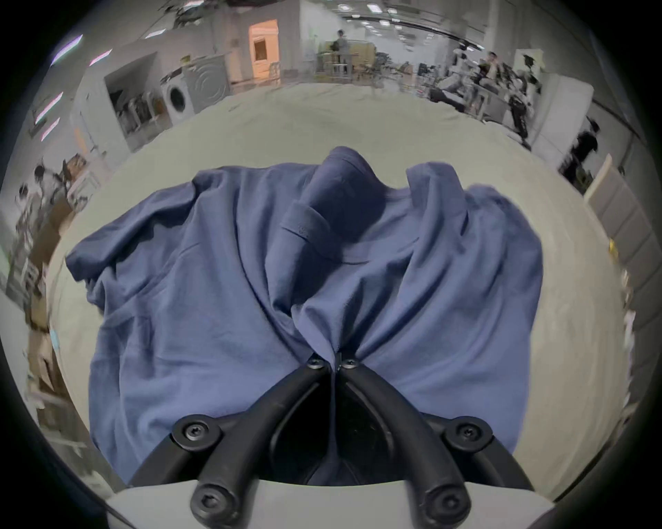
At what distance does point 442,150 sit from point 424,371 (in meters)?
0.31

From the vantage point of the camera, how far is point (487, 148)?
306 millimetres

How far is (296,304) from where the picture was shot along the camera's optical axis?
11.8 centimetres

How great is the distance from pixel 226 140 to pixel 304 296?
30.3cm

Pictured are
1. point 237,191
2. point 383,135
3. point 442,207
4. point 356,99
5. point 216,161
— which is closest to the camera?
point 442,207

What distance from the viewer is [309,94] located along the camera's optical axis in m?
0.42

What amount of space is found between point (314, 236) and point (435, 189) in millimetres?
102

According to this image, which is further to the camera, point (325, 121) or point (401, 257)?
point (325, 121)

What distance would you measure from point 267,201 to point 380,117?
0.32 meters

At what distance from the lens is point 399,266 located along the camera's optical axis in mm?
122

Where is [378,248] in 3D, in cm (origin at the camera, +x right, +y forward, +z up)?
(3.3, 13.4, 1.1)

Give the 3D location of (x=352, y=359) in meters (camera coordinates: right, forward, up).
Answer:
(0.011, 0.089, -0.046)

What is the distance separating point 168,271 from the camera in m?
0.13

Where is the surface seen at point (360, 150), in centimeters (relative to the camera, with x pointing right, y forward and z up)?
(3.7, 21.9, 14.5)

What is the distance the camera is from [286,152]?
0.21m

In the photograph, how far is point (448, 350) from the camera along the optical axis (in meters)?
0.10

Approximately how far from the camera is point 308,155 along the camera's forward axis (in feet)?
0.69

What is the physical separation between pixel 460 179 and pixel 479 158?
146 mm

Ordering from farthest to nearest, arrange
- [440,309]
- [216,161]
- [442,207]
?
[216,161]
[442,207]
[440,309]

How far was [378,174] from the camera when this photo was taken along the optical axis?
0.629 feet

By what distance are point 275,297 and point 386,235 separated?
8.8 cm

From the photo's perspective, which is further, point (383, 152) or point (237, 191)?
point (383, 152)

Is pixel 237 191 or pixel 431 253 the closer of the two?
pixel 431 253
